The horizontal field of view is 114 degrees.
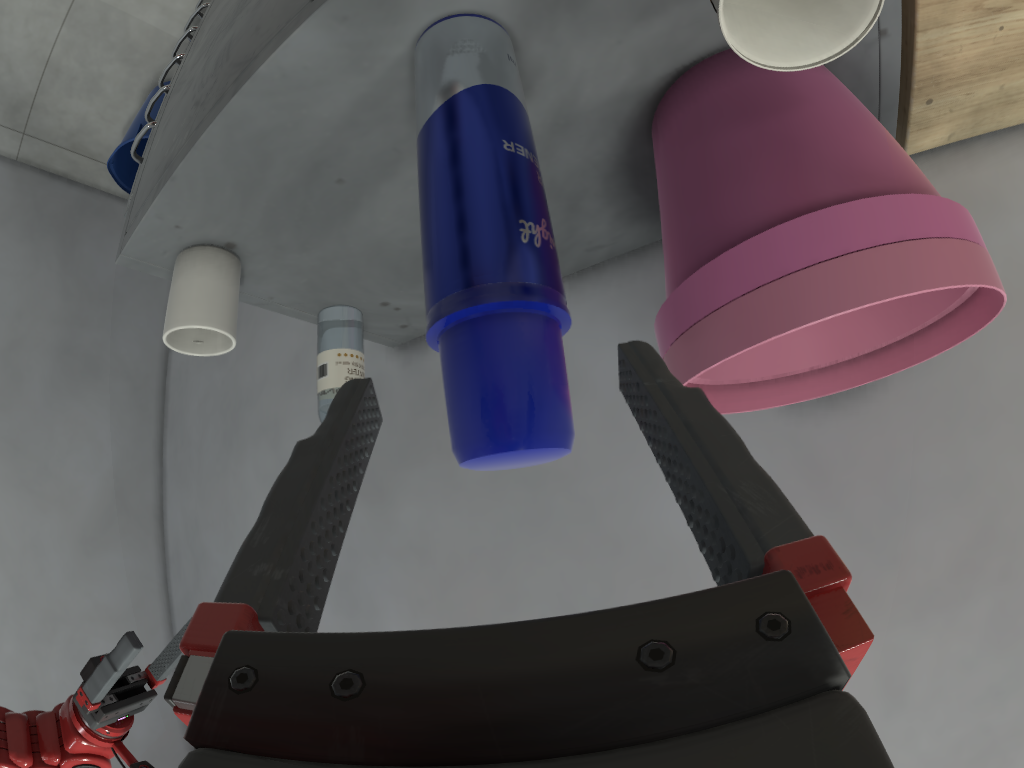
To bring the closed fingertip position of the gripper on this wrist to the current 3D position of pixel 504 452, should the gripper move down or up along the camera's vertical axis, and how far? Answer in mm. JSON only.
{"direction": "down", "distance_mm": 27}

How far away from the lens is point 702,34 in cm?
29.1

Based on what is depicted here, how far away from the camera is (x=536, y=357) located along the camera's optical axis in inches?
8.17

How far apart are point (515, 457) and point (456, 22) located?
262 millimetres

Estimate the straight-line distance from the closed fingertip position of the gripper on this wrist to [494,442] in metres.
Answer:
0.04

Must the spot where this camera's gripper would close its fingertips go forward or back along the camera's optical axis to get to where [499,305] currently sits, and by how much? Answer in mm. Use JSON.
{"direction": "forward", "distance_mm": 38}

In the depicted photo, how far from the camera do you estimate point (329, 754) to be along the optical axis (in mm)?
44

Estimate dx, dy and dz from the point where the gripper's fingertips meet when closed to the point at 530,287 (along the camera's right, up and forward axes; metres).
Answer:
(0.013, 0.040, 0.043)

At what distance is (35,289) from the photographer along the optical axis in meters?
1.08

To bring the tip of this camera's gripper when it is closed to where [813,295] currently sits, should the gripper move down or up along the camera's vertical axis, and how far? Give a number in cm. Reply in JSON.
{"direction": "up", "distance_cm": 4.2}

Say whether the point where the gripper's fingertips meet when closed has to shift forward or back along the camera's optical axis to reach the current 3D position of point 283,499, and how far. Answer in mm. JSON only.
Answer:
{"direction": "back", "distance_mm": 63}

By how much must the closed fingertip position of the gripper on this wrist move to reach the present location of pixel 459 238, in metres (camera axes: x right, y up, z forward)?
(-0.018, 0.063, 0.048)

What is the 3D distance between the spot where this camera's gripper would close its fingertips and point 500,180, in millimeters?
109

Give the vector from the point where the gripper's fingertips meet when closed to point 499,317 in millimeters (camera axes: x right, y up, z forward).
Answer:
(0, 27, 40)

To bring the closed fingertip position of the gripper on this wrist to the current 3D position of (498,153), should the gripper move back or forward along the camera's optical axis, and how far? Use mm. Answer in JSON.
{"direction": "forward", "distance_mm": 61}

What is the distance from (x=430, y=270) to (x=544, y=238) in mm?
54

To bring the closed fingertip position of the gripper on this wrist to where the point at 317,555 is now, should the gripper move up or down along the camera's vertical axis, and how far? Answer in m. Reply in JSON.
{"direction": "down", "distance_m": 0.037}

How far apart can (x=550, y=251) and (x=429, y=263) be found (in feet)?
0.18

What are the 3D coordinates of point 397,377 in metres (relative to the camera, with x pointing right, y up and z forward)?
(-0.179, 0.010, 0.789)

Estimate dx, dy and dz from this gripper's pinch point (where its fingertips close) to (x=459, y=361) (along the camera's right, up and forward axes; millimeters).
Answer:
(-17, 9, 42)
